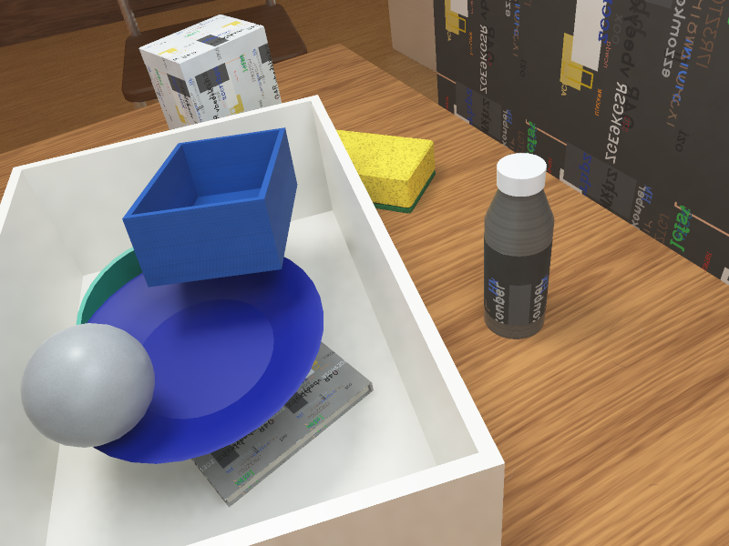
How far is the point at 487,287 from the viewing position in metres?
0.438

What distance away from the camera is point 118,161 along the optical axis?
51.5 centimetres

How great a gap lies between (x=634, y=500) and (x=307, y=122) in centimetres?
38.3

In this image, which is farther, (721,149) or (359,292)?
(721,149)

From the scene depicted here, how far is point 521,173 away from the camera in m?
0.374

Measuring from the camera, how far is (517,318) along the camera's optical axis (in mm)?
439

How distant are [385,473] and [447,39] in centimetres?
80.9

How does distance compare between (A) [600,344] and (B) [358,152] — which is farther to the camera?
(B) [358,152]

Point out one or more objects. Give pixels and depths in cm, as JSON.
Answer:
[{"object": "plate", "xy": [215, 357], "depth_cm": 39.0}, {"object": "tray", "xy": [215, 226], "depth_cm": 36.3}, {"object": "ball", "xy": [87, 385], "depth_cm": 30.3}, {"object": "bottle", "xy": [518, 248], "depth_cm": 39.6}]

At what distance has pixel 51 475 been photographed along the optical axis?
406mm

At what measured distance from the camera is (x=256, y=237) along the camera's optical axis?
0.368 m

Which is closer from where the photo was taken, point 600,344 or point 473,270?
point 600,344

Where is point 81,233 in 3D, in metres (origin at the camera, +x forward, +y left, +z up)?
(0.547, 0.254, 0.036)

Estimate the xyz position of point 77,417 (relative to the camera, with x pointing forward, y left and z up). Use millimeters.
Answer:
(303, 143, -72)

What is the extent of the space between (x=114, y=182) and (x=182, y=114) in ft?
0.301

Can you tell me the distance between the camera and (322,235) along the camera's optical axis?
575 millimetres

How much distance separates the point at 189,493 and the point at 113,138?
555mm

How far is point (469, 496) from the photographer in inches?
10.21
